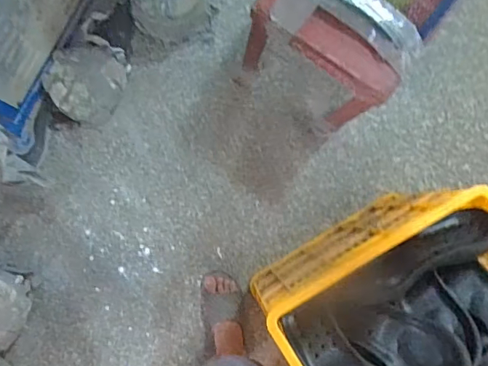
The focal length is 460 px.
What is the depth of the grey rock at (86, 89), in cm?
119.4
